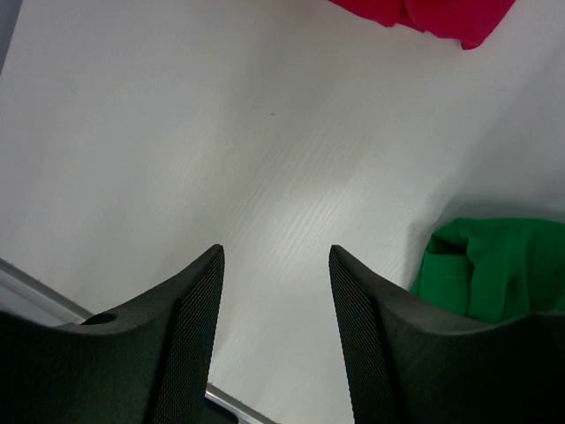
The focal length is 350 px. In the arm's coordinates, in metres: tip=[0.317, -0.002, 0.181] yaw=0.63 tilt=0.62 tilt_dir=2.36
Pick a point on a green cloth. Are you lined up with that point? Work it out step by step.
Green cloth: pixel (493, 271)
Where the gripper would land, going straight down: (298, 185)
Offset right in the picture: about 0.151 m
Offset up in the picture: about -0.053 m
Picture right, in the arm's axes = (cos(yaw), sin(yaw)) = (cos(0.63), sin(0.63)) = (0.808, 0.589)
Picture up, in the arm's axes = (-sin(yaw), cos(yaw)) = (-0.589, 0.808)
Move = offset right * picture right + offset up * picture up = 0.151 * (0.808, 0.589) + (-0.053) * (-0.589, 0.808) = (0.153, 0.046) m
New position = tip + move = (0.317, -0.002) + (0.153, 0.046) = (0.470, 0.044) m
Distance to move = sqrt(0.153^2 + 0.046^2) = 0.160 m
Lined up (within 0.02 m)? 0.160 >= 0.02, so no
